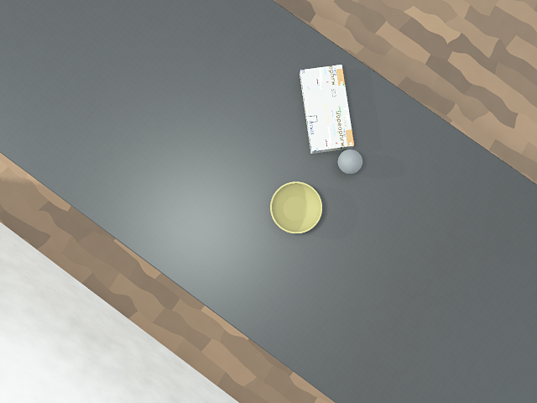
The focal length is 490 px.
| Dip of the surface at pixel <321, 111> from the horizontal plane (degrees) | 0 degrees |
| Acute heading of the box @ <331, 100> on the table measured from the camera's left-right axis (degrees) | 82 degrees |
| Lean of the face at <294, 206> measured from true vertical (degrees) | 90 degrees |
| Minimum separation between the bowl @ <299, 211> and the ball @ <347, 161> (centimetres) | 6 centimeters |
